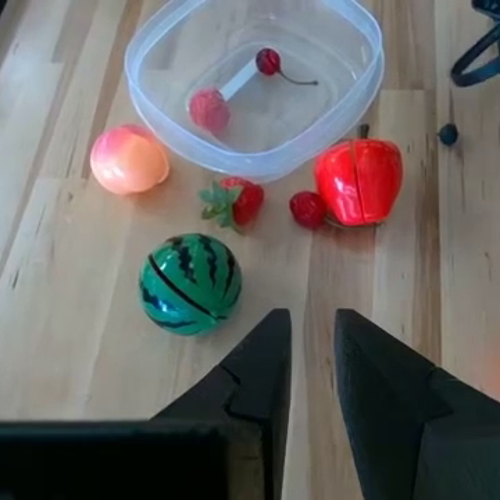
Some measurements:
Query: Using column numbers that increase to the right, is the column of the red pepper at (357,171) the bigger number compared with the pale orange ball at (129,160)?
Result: yes
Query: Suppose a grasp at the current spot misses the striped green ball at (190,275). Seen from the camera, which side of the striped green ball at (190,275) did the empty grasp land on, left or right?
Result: right
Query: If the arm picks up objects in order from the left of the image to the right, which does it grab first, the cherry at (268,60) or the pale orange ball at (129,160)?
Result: the pale orange ball
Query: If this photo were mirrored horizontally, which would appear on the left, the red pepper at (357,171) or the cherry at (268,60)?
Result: the red pepper
